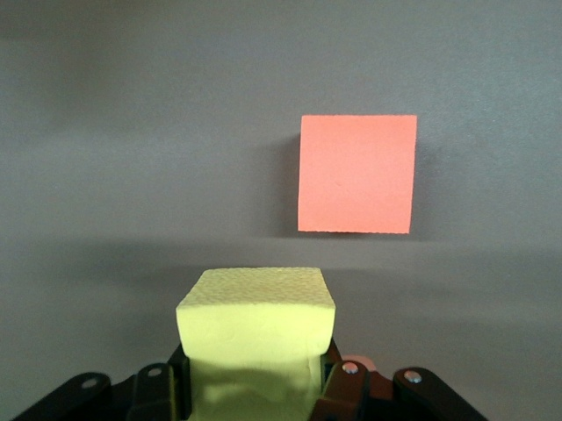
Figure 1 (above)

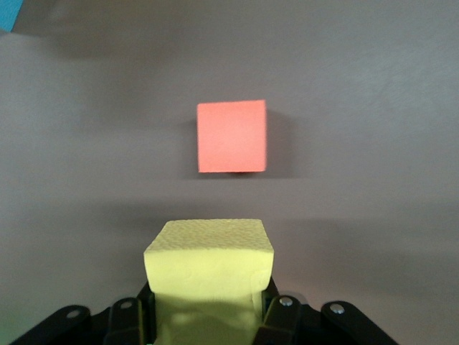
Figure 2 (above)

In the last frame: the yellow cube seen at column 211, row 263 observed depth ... 119 mm
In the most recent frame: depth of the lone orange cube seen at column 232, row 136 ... 246 mm
